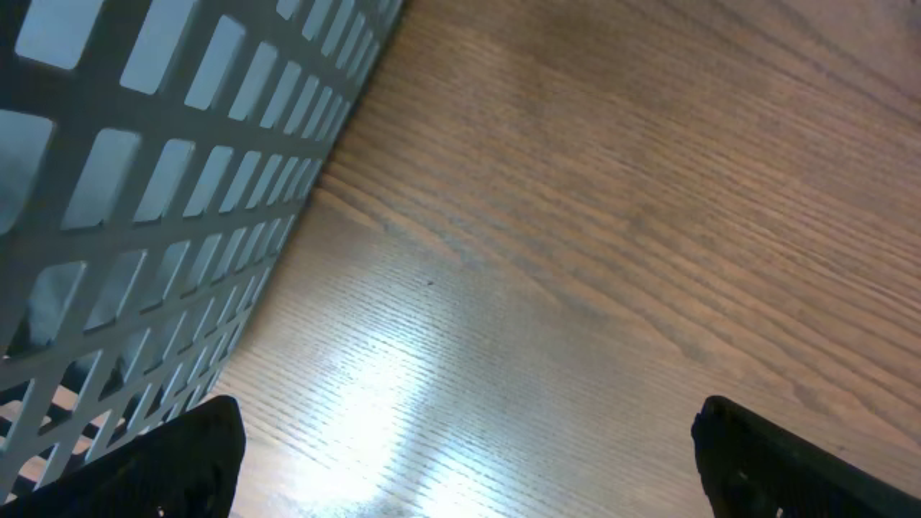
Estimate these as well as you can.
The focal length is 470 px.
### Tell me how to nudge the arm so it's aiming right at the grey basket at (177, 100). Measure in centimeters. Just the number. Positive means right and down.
-8, -6

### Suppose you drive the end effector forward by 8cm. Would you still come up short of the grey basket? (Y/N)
N

